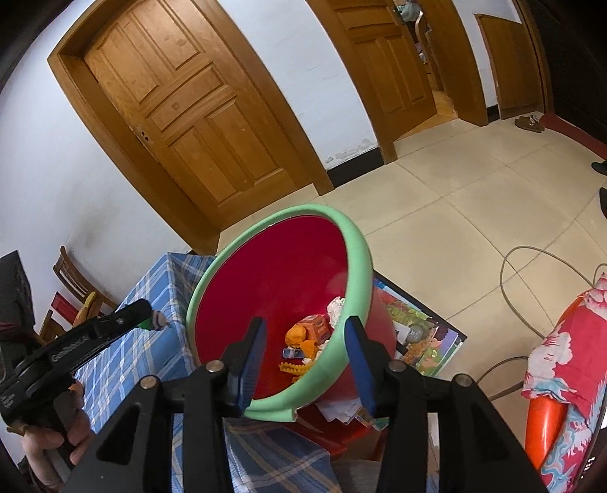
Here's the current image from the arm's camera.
Question: What is the true 3D distance from the surface at <159, 292> to the surface at <137, 229> in cm? Leave out the unit.
Answer: 129.3

Question: Would you say the surface at <159, 292> or the surface at <137, 229> is farther from the camera?
Answer: surface at <137, 229>

Question: what is distance between the surface at <269, 271> and the surface at <186, 178>
Give it in cm. Leave out the unit.
Answer: 135.3

Question: What's farther from the viewpoint: the surface at <159, 175> or the surface at <269, 271>?
Answer: surface at <159, 175>

Question: What's the distance from my viewpoint to the surface at <337, 107> in cm? Leave out the unit.
Answer: 100.5

Question: Camera-to-surface at <453, 89> range in cm? Leave out the unit.
Answer: 113.7

Question: Depth of the surface at <186, 178> from the viewer in cm? Leave out the unit.
Answer: 134.6

Question: If I drew a straight line from the surface at <159, 175> to the surface at <453, 89>, how long would it be in cm? Leave out the unit.
Answer: 223.5

